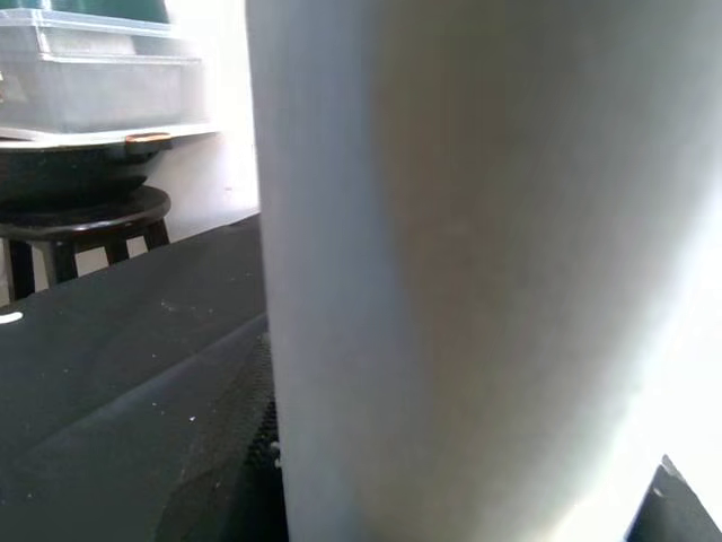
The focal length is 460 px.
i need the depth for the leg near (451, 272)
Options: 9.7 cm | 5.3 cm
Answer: 5.3 cm
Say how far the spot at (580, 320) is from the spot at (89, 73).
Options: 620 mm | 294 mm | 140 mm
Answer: 620 mm
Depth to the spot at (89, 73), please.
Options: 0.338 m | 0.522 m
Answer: 0.522 m
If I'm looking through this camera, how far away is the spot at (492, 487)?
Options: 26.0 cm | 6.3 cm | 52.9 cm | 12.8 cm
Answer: 6.3 cm
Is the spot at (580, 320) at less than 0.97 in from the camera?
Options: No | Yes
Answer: No
